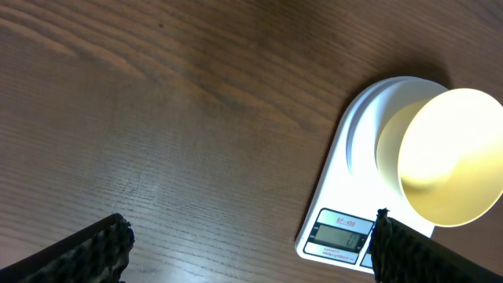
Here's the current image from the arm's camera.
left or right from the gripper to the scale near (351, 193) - right
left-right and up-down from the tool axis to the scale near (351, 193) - right by 103 millimetres, down by 94 millimetres
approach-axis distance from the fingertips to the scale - 145 millimetres
